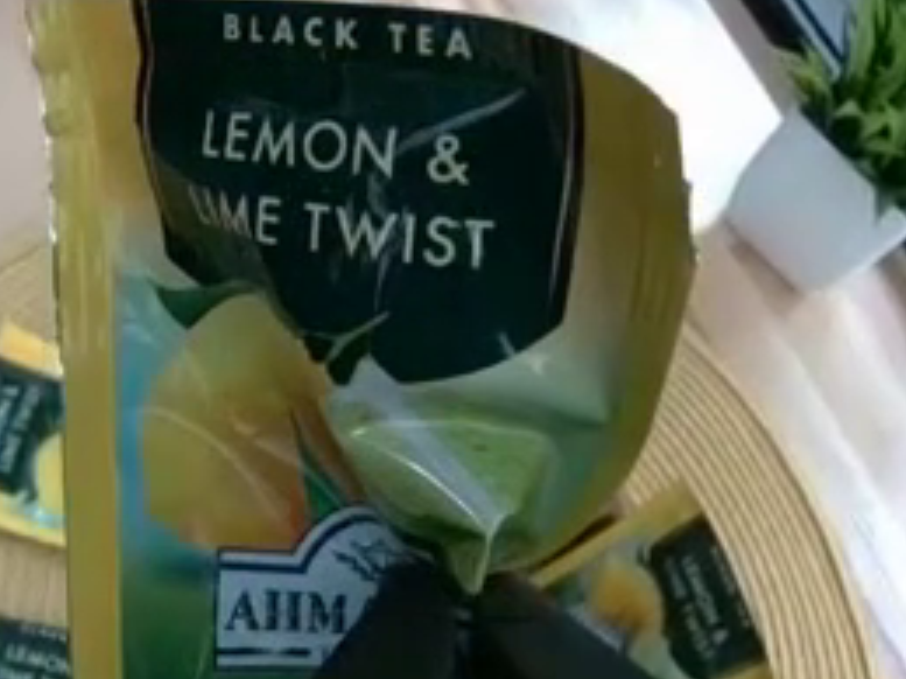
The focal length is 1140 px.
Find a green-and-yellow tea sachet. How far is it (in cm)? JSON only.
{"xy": [379, 246], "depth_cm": 9.9}
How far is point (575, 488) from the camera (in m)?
0.101
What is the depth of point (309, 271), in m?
0.101
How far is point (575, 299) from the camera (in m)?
0.096
